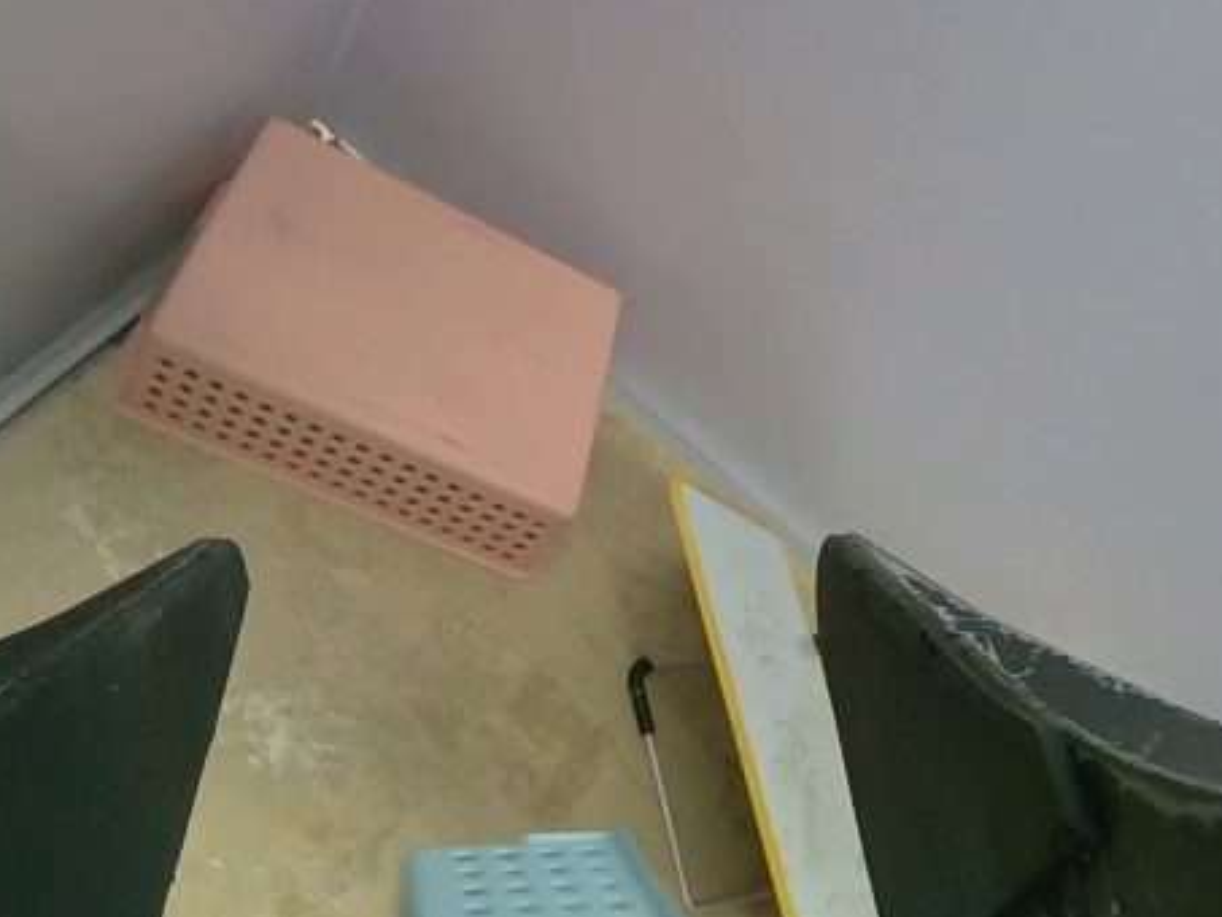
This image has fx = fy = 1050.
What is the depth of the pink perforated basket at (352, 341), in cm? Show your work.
Actual size ≈ 26.7 cm
Opposite edges: (184, 257), (587, 458)
Size in pixels = √((587 - 184)² + (458 - 257)²) = 450 px
Depth = focal length · actual size / size in pixels = 1050 · 26.7 / 450 = 62.3 cm
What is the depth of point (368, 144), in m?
0.806
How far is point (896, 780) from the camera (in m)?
0.113
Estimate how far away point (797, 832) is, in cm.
56.5
